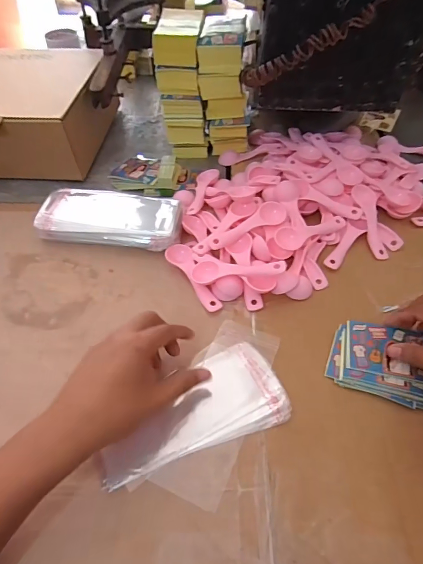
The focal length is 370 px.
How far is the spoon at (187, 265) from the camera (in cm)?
46.6
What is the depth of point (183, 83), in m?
0.560
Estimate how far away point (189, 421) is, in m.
0.369
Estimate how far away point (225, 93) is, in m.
0.557
